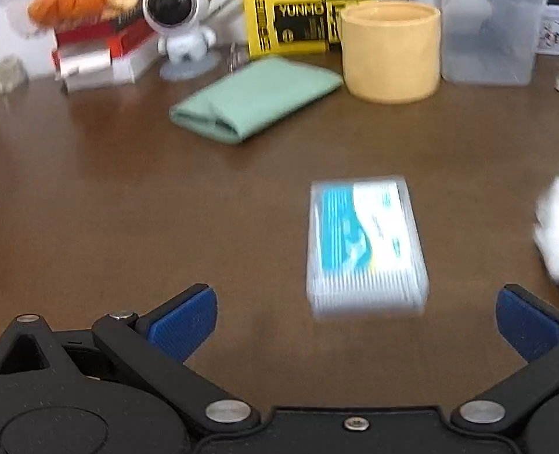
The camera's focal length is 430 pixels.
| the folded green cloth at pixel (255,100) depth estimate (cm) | 37 |
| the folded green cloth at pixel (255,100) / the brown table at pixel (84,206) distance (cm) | 17 |
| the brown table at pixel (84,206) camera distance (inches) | 13 |
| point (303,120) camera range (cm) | 37 |
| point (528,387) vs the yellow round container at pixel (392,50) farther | yellow round container at pixel (392,50) |
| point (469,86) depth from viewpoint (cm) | 38 |
